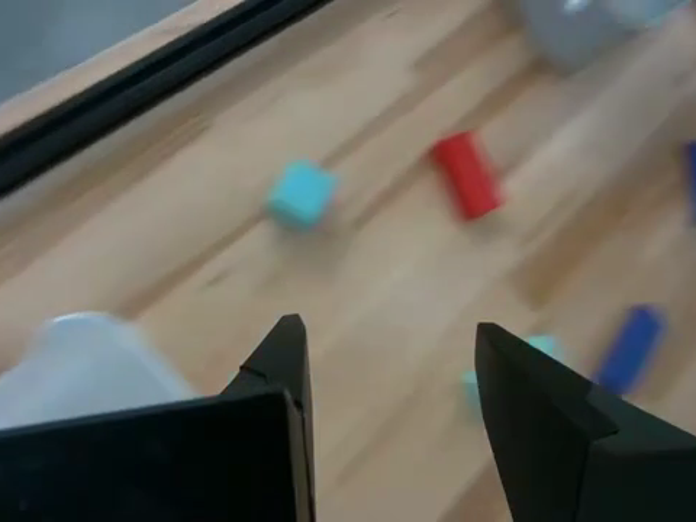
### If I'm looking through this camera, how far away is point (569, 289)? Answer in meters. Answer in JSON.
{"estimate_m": 0.347}

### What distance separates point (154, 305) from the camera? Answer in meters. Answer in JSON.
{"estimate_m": 0.281}

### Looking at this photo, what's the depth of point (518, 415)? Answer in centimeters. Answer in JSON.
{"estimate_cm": 7.8}

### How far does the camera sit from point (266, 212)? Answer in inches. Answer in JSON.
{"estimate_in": 12.0}

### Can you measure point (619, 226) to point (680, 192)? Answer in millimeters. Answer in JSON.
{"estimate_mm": 81}

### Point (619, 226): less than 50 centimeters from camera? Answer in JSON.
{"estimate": true}

